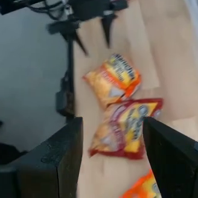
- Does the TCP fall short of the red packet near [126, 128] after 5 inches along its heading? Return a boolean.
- true
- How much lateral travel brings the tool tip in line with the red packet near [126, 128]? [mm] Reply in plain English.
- The lateral offset of the red packet near [126, 128] from the gripper fingertips is 42 millimeters right.
